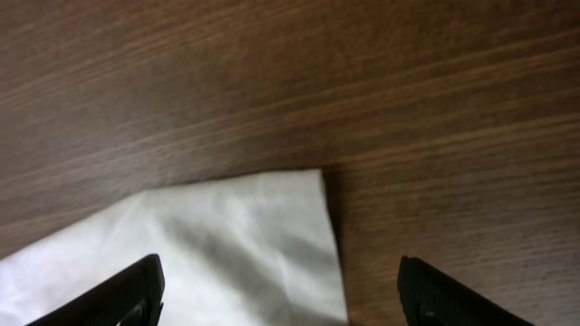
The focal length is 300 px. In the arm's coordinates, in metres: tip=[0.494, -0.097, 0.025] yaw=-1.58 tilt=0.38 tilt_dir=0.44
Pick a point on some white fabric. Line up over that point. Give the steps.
White fabric: pixel (236, 231)
Going straight down, the gripper lands at: (299, 237)
Gap right in the image ~ -0.029 m
Gap up in the image ~ 0.001 m
Image right, in the arm's axes = (cos(yaw), sin(yaw)) = (cos(-1.58), sin(-1.58)) = (-0.009, -1.000)
Image up, in the arm's axes = (-sin(yaw), cos(yaw)) = (1.000, -0.009)
Move = gap right * image right + gap up * image up = -0.029 * (-0.009, -1.000) + 0.001 * (1.000, -0.009) = (0.001, 0.029) m
Goal = tip + move = (0.494, -0.097) + (0.001, 0.029) = (0.495, -0.068) m
Distance to move = sqrt(0.001**2 + 0.029**2) = 0.029 m
Already lined up (within 0.02 m)? 0.029 >= 0.02, so no
